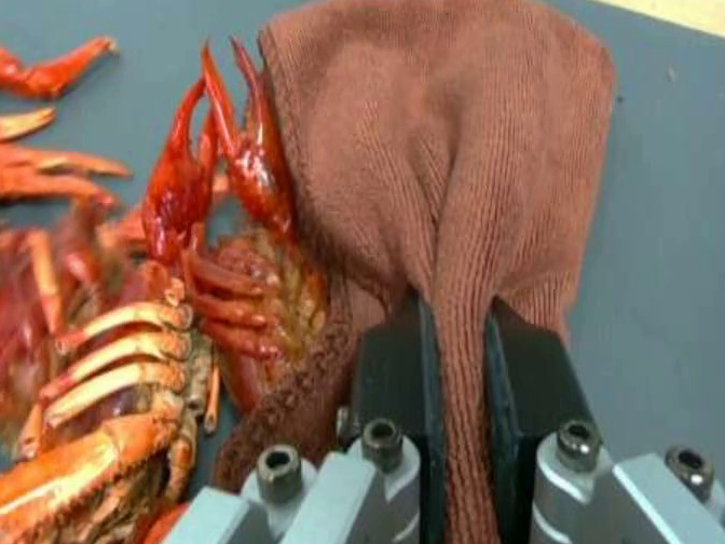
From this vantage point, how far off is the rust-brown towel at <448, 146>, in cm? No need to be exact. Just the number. 14
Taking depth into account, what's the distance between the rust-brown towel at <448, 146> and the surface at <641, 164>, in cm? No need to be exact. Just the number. 10
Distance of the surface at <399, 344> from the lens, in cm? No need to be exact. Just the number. 11
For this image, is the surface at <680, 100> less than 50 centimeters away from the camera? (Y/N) Y
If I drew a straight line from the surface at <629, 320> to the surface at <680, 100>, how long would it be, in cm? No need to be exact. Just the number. 11
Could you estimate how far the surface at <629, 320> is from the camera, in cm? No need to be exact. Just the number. 15
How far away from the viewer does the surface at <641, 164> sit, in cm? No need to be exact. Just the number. 19
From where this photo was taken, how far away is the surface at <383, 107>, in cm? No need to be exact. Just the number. 15
